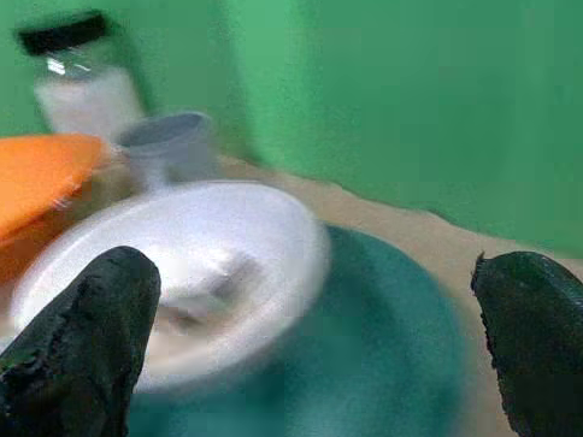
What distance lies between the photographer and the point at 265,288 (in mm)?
275

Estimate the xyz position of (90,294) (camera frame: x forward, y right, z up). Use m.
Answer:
(0.075, -0.031, -0.012)

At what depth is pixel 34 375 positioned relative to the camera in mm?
60

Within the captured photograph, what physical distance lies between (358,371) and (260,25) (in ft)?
0.913

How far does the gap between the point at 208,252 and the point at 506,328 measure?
240 millimetres

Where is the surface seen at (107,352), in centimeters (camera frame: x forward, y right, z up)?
(7.3, -2.8, -2.0)

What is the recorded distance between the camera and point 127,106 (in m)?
0.543

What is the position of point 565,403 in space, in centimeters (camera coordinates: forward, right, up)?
(7.1, 4.0, -2.7)

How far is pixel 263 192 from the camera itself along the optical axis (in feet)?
0.940

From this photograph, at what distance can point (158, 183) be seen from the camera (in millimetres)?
366

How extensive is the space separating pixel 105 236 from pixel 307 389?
152mm

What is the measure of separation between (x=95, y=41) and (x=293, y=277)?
1.346 feet

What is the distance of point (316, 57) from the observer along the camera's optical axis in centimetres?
36.3

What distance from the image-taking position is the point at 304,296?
0.216 m

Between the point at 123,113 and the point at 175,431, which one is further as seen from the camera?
the point at 123,113

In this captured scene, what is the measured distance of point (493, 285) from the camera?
91 mm

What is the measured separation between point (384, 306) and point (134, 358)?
195 millimetres

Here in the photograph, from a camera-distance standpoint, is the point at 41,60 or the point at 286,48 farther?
the point at 41,60

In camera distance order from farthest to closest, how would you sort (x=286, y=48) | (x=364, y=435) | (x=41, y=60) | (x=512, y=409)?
1. (x=41, y=60)
2. (x=286, y=48)
3. (x=364, y=435)
4. (x=512, y=409)

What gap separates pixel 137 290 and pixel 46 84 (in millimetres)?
516

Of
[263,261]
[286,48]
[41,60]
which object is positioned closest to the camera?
[263,261]

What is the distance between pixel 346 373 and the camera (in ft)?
0.787
